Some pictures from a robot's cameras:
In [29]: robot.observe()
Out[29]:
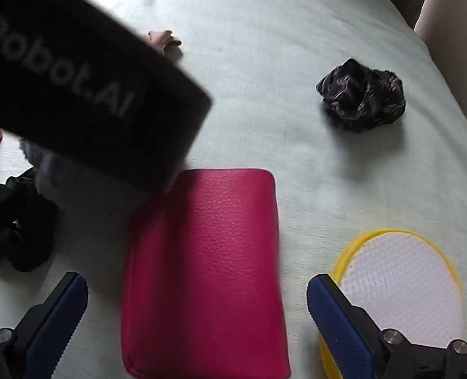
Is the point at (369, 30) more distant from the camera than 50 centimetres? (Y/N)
N
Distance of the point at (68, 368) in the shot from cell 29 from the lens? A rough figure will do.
Approximately 10 centimetres.
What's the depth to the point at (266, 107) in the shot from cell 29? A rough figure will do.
About 20 centimetres from the camera.
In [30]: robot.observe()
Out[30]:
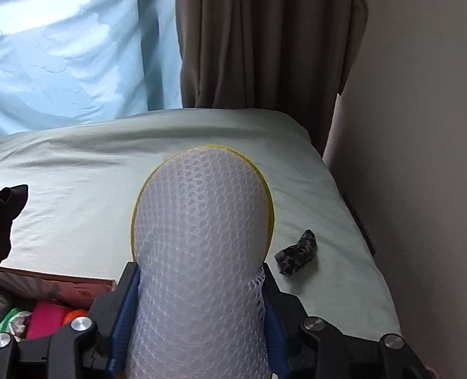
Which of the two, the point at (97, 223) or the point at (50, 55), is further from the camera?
The point at (50, 55), it's more distant.
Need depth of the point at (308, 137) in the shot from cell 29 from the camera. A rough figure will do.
18 centimetres from the camera.
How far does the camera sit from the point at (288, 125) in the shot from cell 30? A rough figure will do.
Approximately 82 centimetres.
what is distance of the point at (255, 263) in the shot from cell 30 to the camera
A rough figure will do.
It's roughly 10 centimetres from the lens.
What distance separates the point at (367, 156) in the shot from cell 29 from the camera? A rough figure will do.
Approximately 18 centimetres.
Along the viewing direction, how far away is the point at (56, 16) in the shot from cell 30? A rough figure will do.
Approximately 73 centimetres.
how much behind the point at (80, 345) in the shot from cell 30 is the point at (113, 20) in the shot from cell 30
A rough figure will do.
by 74 centimetres
